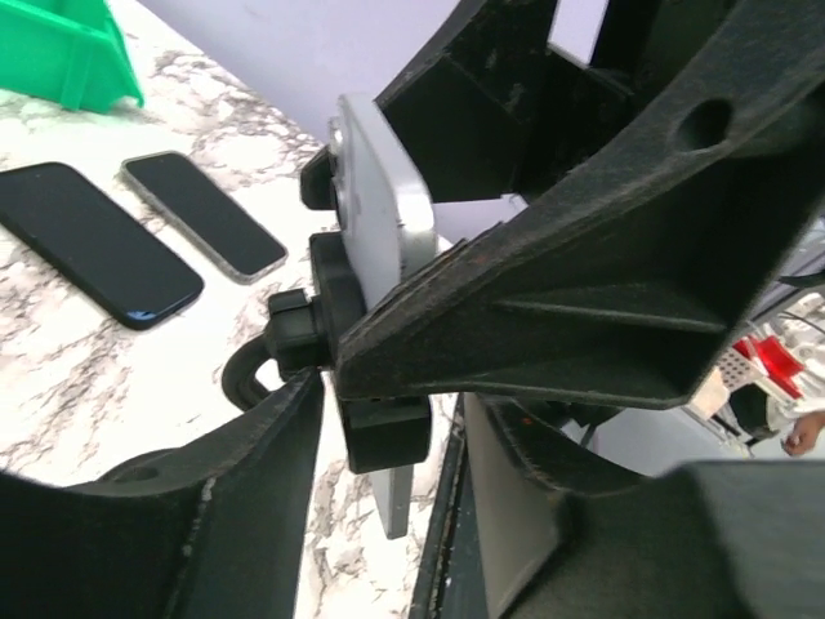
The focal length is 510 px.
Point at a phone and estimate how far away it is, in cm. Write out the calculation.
Position in the image: (53, 209)
Opposite edges: (7, 171), (177, 311)
Apparent size = √((177 - 7)² + (311 - 171)²) = 220 px
Actual size ≈ 15.3 cm
Depth = focal length · actual size / apparent size = 510 · 15.3 / 220 = 35.5 cm
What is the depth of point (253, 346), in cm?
16.0
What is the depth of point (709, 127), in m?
0.081
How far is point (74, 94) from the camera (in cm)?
43.8
